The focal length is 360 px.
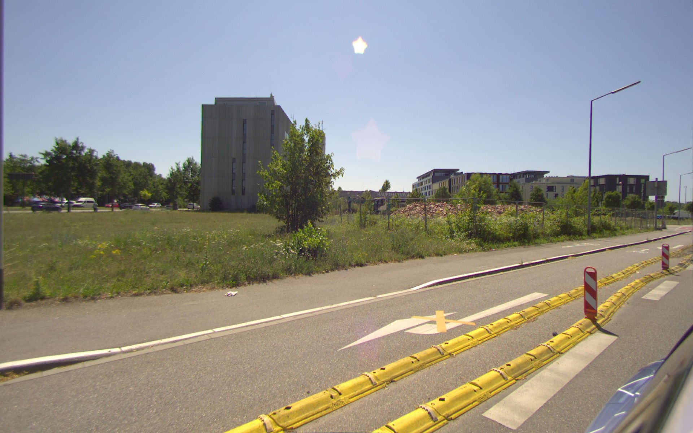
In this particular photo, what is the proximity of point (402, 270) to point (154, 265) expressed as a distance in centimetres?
551

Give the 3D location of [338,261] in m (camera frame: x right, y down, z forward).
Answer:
(-0.08, 1.19, 8.96)

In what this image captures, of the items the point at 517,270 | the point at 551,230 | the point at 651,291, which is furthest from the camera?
the point at 551,230

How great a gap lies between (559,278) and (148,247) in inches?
400

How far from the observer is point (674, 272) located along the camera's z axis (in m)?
9.41

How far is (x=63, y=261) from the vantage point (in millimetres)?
7582

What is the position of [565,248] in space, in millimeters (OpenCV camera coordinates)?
(9382, 1453, 15056)

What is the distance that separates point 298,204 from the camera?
16.2 metres

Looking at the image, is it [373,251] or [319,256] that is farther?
[373,251]

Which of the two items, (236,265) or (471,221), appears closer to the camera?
(236,265)

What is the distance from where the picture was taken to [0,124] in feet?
15.6

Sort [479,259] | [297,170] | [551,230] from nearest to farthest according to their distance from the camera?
[479,259], [297,170], [551,230]

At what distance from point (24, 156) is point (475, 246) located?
9327 cm

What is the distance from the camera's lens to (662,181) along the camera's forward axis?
119 feet

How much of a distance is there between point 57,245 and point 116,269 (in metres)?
6.16

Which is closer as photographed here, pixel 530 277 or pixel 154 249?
pixel 530 277

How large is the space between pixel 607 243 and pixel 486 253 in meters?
10.2

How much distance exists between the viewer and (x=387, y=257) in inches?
400

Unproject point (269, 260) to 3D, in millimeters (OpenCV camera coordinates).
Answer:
(-1631, 1057, 8114)

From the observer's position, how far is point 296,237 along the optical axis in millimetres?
9293

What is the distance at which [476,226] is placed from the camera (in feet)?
48.1

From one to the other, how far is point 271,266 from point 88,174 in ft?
190

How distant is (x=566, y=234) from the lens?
64.1 ft
